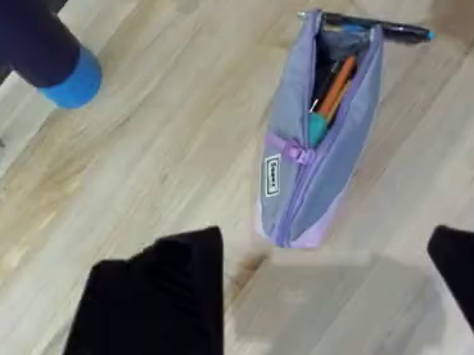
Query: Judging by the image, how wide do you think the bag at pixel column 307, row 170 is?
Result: 8.9 centimeters
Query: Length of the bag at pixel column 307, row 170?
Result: 22.3 centimeters
